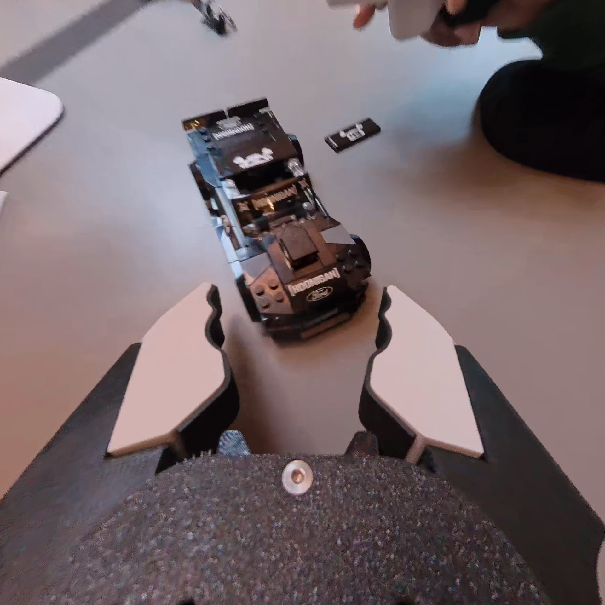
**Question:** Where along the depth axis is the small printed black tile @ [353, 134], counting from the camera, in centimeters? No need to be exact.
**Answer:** 21 cm.

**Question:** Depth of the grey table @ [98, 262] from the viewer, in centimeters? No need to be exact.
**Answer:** 17 cm.

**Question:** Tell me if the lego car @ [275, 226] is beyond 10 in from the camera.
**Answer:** Nope.

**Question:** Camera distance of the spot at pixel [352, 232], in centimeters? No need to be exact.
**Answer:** 18 cm.

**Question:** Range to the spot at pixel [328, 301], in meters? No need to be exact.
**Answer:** 0.14 m.

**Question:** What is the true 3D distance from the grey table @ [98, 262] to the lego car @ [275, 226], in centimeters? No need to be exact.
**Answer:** 12 cm.

